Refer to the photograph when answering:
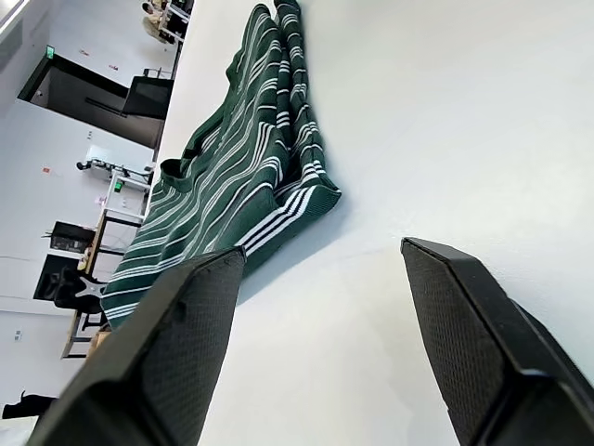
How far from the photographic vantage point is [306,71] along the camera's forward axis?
220 millimetres

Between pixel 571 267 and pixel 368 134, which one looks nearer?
pixel 571 267

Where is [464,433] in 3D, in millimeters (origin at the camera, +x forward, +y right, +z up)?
(66, 36, -46)

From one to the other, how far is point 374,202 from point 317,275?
1.91 inches

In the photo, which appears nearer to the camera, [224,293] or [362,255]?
[224,293]

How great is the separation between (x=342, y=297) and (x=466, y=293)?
0.08 meters

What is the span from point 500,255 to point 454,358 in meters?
0.05

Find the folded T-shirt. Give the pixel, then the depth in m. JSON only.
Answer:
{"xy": [233, 176], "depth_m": 0.246}

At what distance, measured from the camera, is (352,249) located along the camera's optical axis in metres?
0.14

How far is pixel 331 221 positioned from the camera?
153 mm

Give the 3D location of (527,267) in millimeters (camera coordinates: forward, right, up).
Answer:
(85, 65, -9)

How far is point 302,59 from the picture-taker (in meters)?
0.23

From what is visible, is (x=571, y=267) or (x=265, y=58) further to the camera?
(x=265, y=58)

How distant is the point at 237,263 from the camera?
0.10 metres

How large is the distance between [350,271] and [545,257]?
7.3 centimetres

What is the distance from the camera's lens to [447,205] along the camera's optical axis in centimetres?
10.9

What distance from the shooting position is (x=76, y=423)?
4.5cm

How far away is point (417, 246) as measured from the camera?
9.0 centimetres
